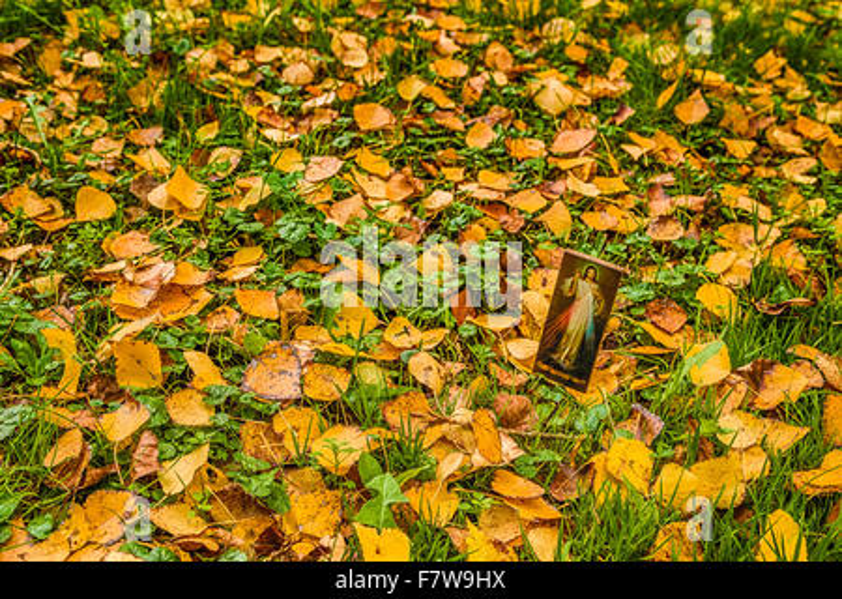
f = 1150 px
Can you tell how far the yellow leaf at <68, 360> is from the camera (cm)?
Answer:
~88.1 cm
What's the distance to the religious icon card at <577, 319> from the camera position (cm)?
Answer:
~85.3 cm
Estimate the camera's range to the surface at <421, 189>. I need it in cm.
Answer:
~109.8 cm
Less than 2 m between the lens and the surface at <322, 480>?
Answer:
yes
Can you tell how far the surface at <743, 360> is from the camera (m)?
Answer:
~0.923 m
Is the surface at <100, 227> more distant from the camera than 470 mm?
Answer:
yes
